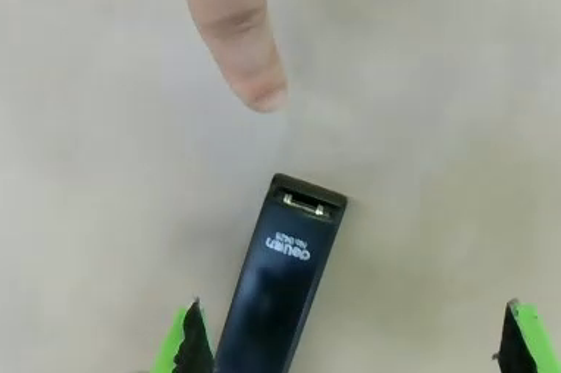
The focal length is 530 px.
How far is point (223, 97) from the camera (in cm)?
21.7
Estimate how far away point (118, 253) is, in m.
0.233
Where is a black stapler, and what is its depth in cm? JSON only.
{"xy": [265, 322], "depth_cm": 18.8}
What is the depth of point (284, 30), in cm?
21.1
